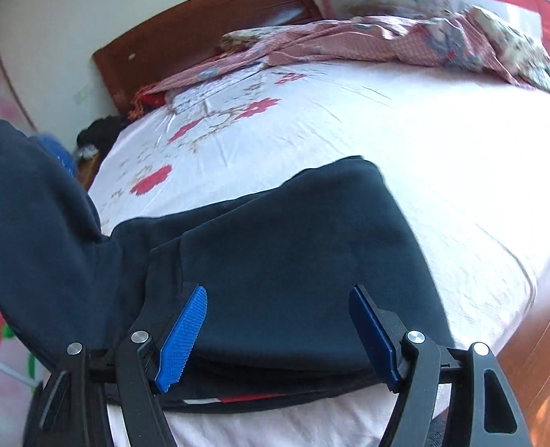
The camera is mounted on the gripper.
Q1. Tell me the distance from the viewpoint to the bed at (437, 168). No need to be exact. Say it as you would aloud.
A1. Twenty-five centimetres.

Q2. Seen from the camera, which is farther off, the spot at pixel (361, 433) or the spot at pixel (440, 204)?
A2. The spot at pixel (440, 204).

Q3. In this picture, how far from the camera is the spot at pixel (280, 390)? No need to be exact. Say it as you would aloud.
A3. Fourteen centimetres.

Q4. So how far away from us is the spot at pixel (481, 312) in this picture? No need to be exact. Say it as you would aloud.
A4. Fourteen centimetres.

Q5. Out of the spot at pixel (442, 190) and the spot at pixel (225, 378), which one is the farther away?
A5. The spot at pixel (442, 190).

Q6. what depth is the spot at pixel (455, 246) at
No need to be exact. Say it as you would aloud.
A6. Eighteen centimetres.

